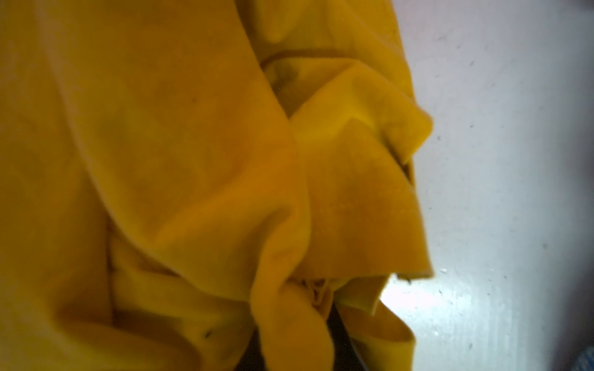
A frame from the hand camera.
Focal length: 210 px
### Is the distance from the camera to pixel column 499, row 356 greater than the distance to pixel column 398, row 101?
yes

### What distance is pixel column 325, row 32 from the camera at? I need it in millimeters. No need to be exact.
86

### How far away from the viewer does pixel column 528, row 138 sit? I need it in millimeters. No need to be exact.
91

